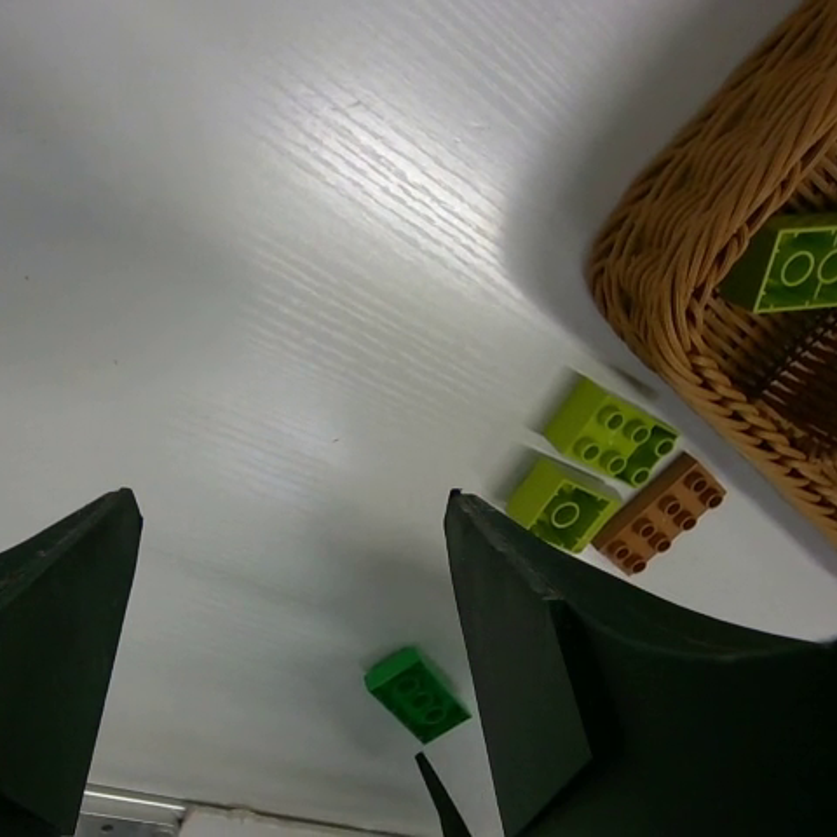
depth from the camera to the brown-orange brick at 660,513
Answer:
Approx. 32.9 cm.
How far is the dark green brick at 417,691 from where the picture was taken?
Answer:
Approx. 34.7 cm.
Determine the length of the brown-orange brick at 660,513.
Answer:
Approx. 6.2 cm.
